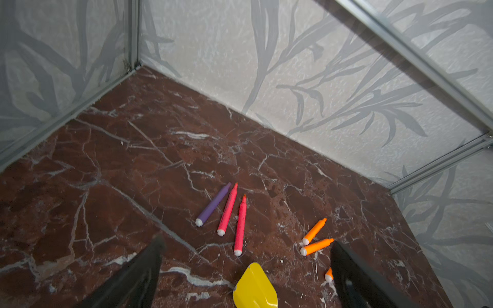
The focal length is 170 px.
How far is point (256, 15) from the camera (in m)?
0.467
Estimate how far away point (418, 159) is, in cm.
73.9
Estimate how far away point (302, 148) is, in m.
0.670
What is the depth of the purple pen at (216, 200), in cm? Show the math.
Actual size ≈ 11.6 cm
Edges: (196, 225), (231, 183)
Size in pixels = √((231 - 196)² + (225 - 183)²) = 55 px
Depth = focal length × actual size / size in pixels = 170 × 11.6 / 55 = 35.9 cm
